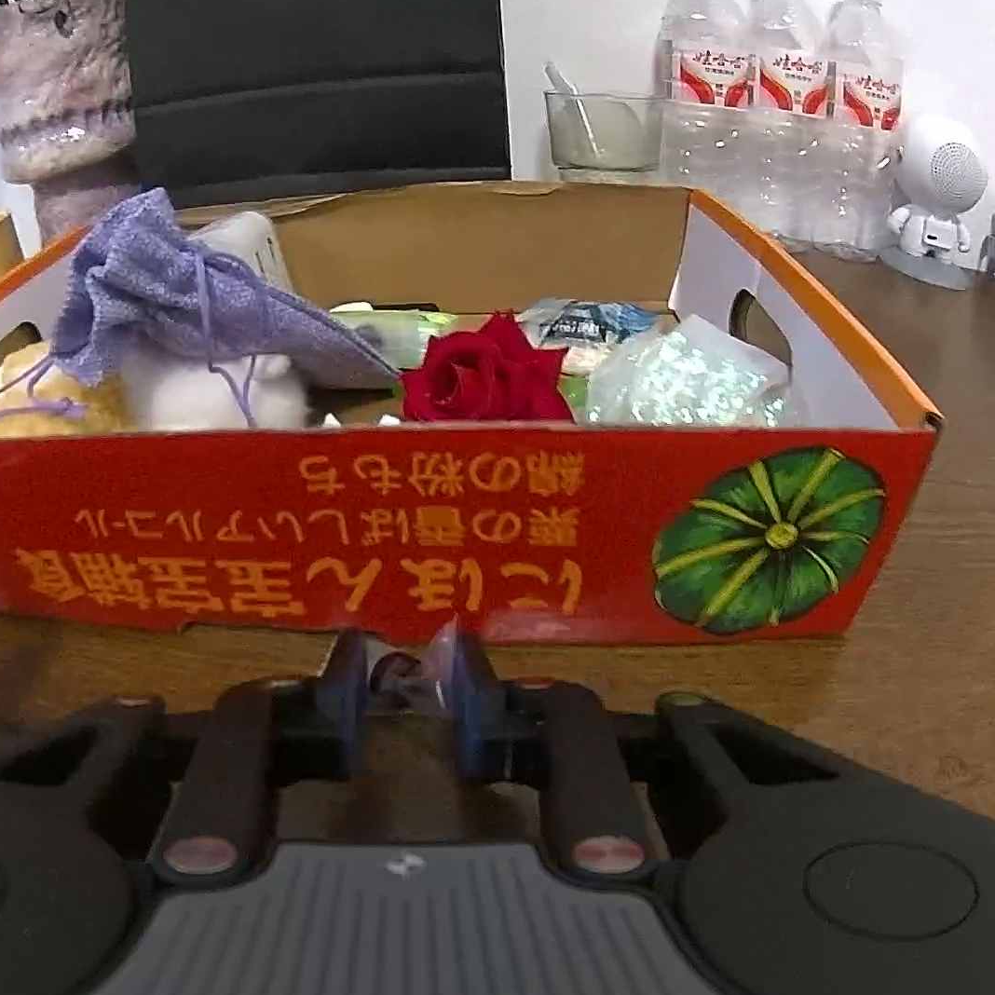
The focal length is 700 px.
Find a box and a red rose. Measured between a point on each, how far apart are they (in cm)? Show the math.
Box: at (517, 532), depth: about 14.9 cm
Red rose: at (491, 373), depth: about 20.4 cm
Difference across the image: about 4.4 cm
Depth difference = 20.4 - 14.9 = 5.5 cm
Distance = sqrt(difference across the image^2 + depth difference^2) = sqrt(4.4^2 + 5.5^2) = 7.0 cm
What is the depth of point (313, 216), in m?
0.329
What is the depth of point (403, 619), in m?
0.171
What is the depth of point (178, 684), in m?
0.173
